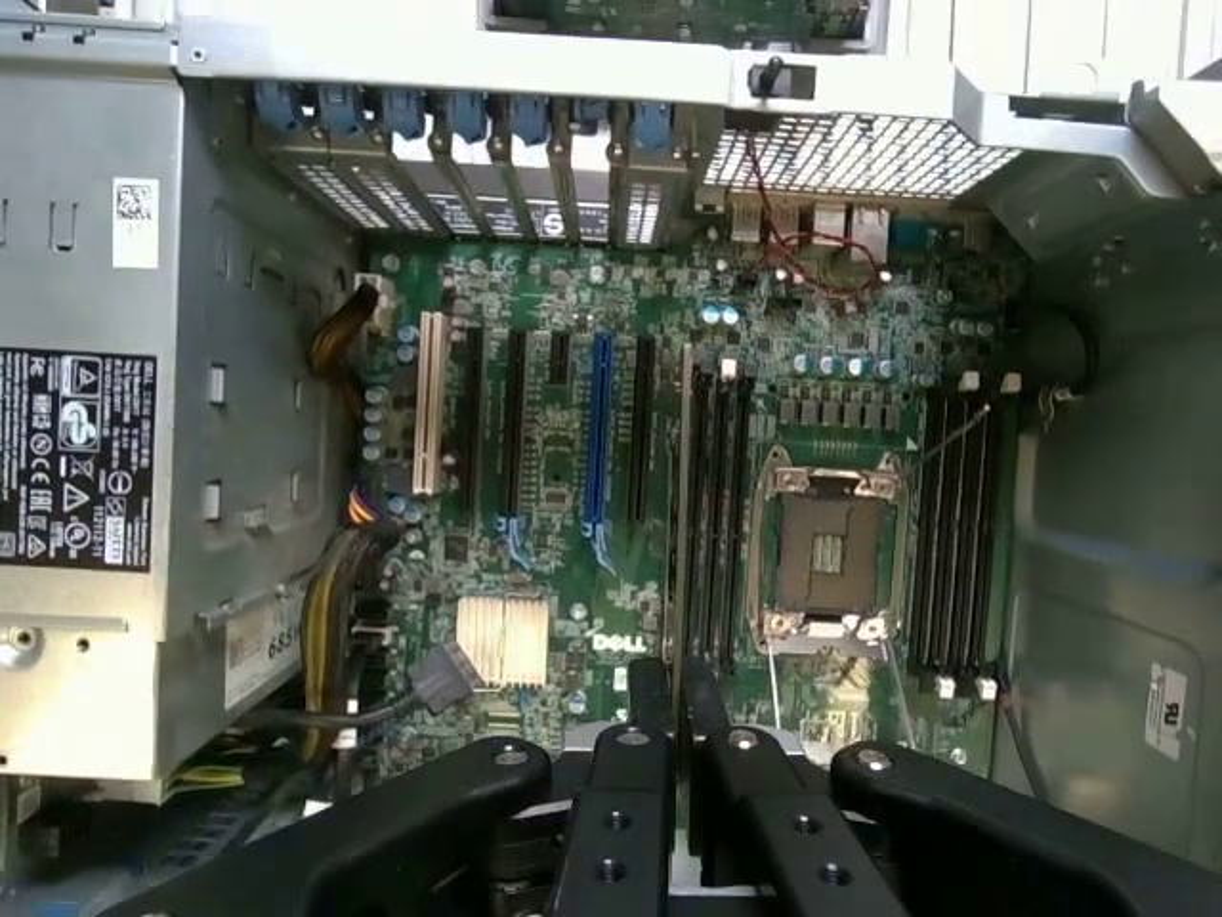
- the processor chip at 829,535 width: 48 mm
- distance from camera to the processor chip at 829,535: 369 mm
